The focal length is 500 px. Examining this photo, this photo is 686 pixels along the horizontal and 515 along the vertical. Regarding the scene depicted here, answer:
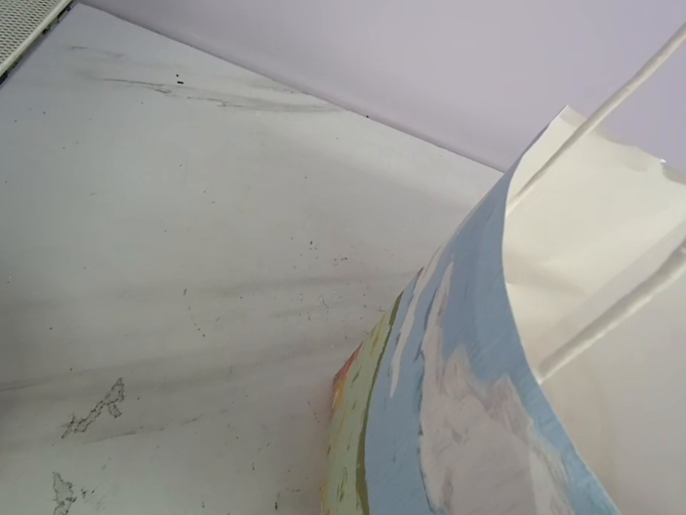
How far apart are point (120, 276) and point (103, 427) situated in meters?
0.11

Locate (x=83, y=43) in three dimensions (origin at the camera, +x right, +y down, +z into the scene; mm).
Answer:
(-267, -206, 545)

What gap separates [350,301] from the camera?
0.47m

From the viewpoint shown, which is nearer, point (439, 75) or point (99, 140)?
point (99, 140)

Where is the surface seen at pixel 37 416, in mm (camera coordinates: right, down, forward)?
(-193, 96, 328)

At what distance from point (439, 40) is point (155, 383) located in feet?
1.54

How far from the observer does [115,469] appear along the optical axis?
0.32 m

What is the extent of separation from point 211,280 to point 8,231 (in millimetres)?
151

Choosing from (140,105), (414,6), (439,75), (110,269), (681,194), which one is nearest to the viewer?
(681,194)

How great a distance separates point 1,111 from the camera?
45.9 cm

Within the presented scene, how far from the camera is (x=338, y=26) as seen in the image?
1.976ft

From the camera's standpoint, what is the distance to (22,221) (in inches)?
15.92

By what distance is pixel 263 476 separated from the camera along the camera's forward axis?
35.0cm

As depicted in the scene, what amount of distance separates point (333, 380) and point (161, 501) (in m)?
0.15

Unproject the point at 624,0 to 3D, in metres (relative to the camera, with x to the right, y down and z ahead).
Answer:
(0.307, -0.261, 0.544)

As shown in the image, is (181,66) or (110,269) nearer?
(110,269)

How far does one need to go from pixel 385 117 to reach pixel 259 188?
248mm

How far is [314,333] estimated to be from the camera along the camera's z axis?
0.43 metres

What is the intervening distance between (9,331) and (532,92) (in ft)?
1.94

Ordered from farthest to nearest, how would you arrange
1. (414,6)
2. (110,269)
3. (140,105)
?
1. (414,6)
2. (140,105)
3. (110,269)

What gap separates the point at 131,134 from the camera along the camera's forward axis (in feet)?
1.62

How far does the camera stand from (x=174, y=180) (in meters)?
0.48

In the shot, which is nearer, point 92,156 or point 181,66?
point 92,156
